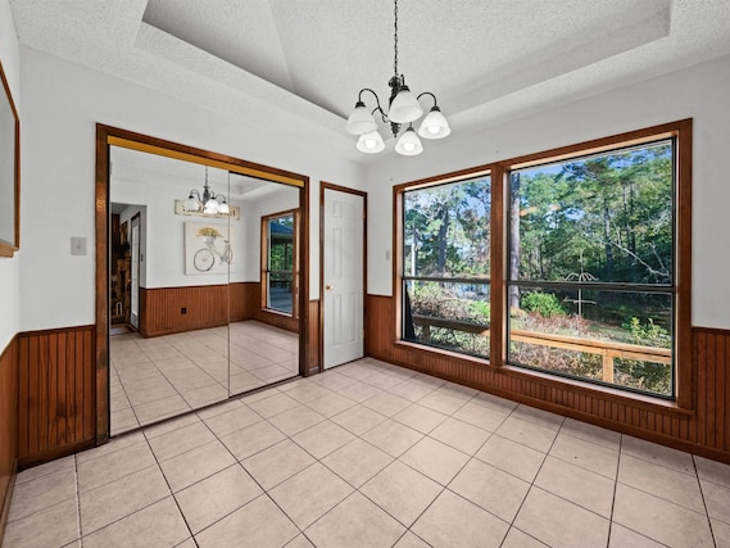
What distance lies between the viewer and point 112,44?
6.91 feet

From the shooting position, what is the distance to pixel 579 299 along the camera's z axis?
2.72 meters

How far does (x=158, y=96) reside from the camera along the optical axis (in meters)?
2.62

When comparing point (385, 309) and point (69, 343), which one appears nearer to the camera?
point (69, 343)

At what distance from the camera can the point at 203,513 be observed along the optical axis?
5.59ft

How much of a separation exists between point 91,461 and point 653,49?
182 inches

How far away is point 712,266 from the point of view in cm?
204

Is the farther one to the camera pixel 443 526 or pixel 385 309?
pixel 385 309

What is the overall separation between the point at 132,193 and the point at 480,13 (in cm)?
487

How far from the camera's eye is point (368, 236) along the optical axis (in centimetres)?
431

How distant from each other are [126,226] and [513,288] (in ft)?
17.6

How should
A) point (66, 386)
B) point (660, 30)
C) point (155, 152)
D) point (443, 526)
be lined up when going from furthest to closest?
point (155, 152) > point (66, 386) > point (660, 30) > point (443, 526)

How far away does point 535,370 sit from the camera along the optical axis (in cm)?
292

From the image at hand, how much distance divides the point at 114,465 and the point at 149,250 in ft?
12.0

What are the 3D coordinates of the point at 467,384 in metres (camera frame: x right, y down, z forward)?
(1.11, 1.19, 3.30)

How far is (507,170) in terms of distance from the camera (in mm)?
3050

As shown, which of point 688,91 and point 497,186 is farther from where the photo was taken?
point 497,186

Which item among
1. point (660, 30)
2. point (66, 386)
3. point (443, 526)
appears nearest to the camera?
point (443, 526)

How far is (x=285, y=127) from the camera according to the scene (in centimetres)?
328

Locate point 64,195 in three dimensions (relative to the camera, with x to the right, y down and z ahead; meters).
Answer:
(-2.05, -0.54, 2.25)

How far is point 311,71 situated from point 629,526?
12.6 ft

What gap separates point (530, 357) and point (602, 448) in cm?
94

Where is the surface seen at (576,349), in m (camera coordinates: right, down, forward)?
(1.97, 0.70, 2.80)
